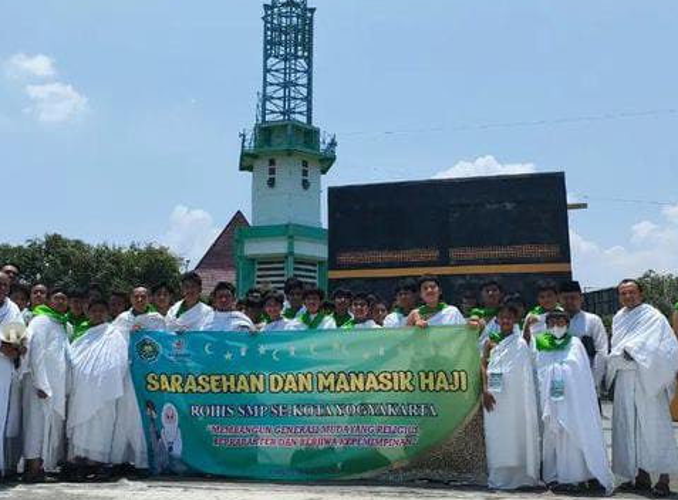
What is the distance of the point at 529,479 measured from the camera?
658 cm

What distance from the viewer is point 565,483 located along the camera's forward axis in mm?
6421

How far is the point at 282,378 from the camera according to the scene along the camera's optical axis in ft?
23.5

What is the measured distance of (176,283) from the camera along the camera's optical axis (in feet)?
112

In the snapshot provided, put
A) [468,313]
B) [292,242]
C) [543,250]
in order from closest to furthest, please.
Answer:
[468,313] → [543,250] → [292,242]

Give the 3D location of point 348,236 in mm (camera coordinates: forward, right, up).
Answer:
(18589, 231, 326)

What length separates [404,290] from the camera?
8156mm

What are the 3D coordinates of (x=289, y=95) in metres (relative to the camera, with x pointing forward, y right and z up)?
(38.39, -2.49, 7.70)

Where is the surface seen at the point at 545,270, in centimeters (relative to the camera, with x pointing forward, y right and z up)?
(1746, 457, -45)

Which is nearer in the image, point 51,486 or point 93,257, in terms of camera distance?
point 51,486

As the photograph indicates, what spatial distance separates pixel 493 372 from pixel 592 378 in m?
0.80

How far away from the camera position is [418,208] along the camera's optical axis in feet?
59.9

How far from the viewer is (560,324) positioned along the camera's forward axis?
665cm

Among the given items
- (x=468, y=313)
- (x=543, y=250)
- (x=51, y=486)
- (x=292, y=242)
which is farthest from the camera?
(x=292, y=242)

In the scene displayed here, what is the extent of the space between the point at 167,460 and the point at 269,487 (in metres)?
1.35

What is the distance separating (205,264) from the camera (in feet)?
167

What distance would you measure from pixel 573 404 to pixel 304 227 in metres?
30.9

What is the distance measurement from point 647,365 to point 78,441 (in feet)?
16.2

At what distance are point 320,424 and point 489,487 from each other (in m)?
1.54

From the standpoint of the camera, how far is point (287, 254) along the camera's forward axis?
3595 cm

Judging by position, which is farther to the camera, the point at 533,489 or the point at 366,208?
the point at 366,208

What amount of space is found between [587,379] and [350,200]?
41.3 feet

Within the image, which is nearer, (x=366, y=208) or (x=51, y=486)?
(x=51, y=486)
